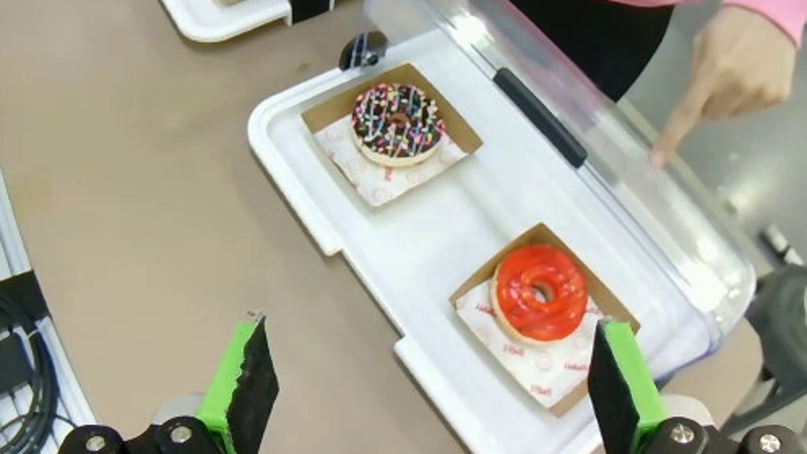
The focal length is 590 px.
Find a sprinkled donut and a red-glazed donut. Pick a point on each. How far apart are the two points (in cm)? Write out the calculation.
Sprinkled donut: pixel (395, 120), depth ≈ 58.8 cm
Red-glazed donut: pixel (539, 294), depth ≈ 54.0 cm
Offset across the image ≈ 21.6 cm
Depth offset = 58.8 - 54.0 = 4.8 cm
Straight-line distance = √(offset across the image² + depth offset²) = √(21.6² + 4.8²) = 22.1 cm
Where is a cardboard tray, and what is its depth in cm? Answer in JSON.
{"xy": [539, 234], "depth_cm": 55.6}
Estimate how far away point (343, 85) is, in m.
0.62
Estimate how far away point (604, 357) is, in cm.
13.3
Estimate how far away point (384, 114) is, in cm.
58.9
